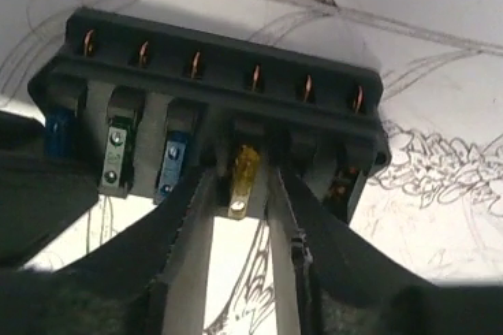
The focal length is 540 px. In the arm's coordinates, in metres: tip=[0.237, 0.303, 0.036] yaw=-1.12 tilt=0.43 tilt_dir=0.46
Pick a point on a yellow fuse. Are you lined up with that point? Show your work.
Yellow fuse: at (248, 159)
Where the gripper would land: (229, 178)
Error right in the picture ≈ 0.005 m
Error up in the picture ≈ 0.006 m
Picture right, in the arm's axes = (cos(yaw), sin(yaw)) = (cos(-1.12), sin(-1.12)) = (0.436, -0.900)
Picture up, in the arm's axes = (-sin(yaw), cos(yaw)) = (0.900, 0.436)
Move = error right × picture right + error up × picture up = 0.005 × (0.436, -0.900) + 0.006 × (0.900, 0.436) = (0.008, -0.002) m
Target = tip + move = (0.237, 0.303) + (0.008, -0.002) = (0.245, 0.301) m
Distance to move = √(0.008² + (-0.002)²) = 0.008 m
Lined up (within 0.02 m)? 0.008 < 0.02, so yes
